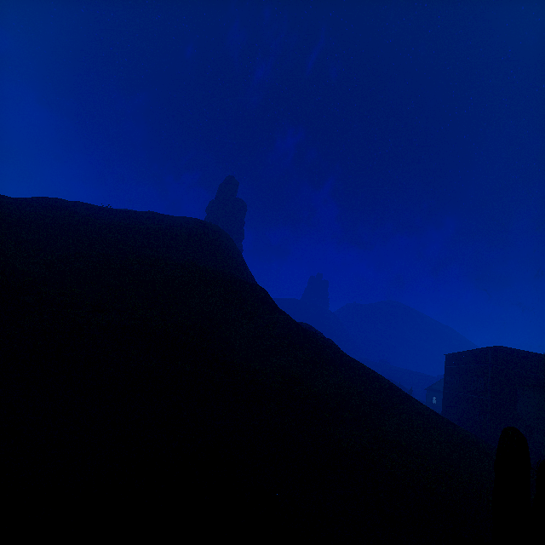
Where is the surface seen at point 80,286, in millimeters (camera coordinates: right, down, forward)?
(-12629, 924, 17922)

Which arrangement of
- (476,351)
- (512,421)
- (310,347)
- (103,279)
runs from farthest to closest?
(476,351) > (512,421) > (310,347) > (103,279)

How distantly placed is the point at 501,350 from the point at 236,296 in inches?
1323

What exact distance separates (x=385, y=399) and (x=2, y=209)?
137 feet

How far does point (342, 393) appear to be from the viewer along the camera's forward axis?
20812mm

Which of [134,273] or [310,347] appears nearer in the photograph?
[134,273]

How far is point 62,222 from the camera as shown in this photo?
94.7 feet

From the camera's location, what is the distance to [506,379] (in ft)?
108

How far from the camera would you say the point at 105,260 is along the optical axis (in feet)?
75.7

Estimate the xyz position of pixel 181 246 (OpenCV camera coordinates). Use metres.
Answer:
(-11.96, -3.43, 35.94)

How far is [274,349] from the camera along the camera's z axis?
25031mm

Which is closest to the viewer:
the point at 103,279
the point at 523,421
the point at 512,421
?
the point at 103,279

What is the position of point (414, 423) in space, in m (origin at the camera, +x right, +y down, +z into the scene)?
(11.15, 11.89, 21.44)

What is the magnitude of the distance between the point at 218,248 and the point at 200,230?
13.2 feet

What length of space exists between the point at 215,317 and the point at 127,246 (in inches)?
520

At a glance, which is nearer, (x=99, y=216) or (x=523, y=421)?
(x=523, y=421)

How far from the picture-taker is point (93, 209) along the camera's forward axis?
38750 mm

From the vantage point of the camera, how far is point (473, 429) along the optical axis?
34.6 m

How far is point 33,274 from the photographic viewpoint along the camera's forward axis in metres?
17.1

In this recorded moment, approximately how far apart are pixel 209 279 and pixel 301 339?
11029 millimetres

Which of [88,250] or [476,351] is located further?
[476,351]

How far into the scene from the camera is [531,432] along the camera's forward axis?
2781 cm

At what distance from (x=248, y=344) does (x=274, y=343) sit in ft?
9.35
